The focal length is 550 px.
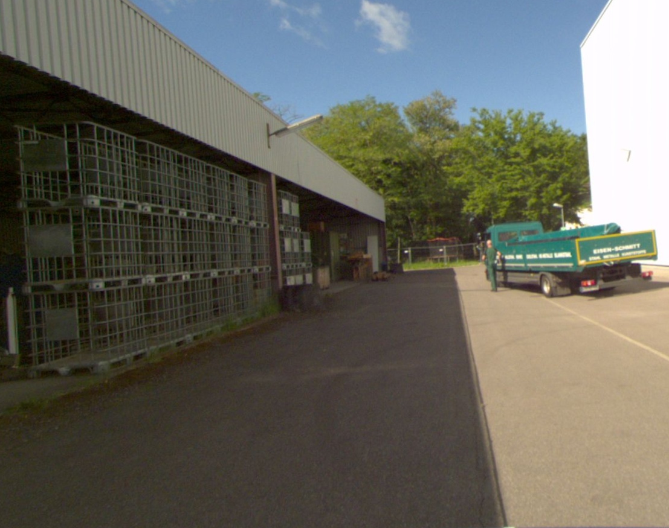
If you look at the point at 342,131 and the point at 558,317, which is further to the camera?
the point at 342,131

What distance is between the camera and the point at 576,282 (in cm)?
1534

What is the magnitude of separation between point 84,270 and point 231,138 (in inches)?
197

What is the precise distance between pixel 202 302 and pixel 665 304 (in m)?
10.2

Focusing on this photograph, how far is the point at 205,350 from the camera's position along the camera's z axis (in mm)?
11296

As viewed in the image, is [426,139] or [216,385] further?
[426,139]

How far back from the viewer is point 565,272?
46.0ft

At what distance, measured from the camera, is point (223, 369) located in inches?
372

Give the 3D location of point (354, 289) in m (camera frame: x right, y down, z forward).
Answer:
(1.16, 1.17, 25.48)

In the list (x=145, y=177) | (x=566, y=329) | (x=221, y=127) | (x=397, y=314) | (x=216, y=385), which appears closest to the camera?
(x=216, y=385)

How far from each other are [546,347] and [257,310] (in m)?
9.39

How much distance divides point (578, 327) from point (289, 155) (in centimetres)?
1084

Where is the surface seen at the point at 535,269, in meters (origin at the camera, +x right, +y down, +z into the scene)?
(6.28, 0.18, 16.33)

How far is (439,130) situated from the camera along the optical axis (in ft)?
197

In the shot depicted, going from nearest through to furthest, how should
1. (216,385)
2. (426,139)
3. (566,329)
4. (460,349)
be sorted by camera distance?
(216,385), (460,349), (566,329), (426,139)

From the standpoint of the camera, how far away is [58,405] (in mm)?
7866

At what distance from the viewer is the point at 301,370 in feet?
28.8

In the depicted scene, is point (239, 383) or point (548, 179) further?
point (548, 179)

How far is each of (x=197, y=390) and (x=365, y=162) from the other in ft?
147

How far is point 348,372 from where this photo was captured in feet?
27.1

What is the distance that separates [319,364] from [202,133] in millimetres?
5715

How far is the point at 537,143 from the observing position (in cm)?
4848

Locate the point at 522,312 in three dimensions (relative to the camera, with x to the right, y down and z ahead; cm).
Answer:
(476, 125, 1332)
